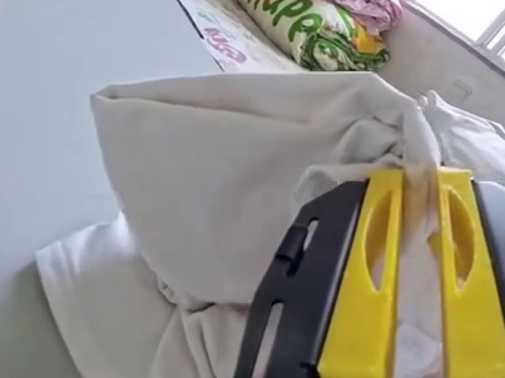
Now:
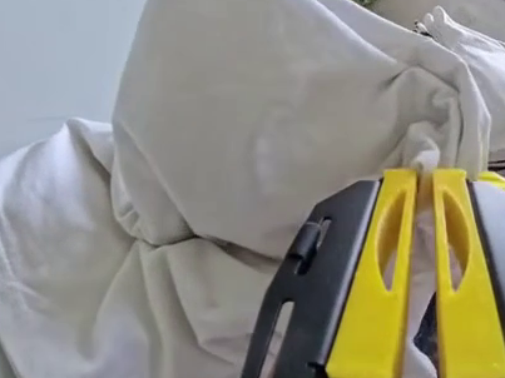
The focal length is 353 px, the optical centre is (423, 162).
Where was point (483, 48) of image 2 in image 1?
[467, 127]
